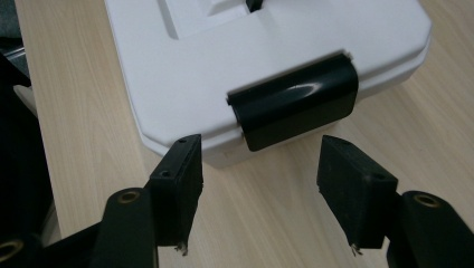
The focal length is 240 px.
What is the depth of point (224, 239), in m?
0.248
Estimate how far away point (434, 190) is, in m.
0.243
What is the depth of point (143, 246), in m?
0.050
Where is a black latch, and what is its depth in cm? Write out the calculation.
Position in the image: (305, 99)
Opposite edges: (241, 123), (357, 80)
Apparent size = √((357 - 241)² + (123 - 80)²) = 124 px
True size ≈ 6.6 cm
Distance from the camera = focal length × true size / apparent size = 240 × 6.6 / 124 = 12.8 cm
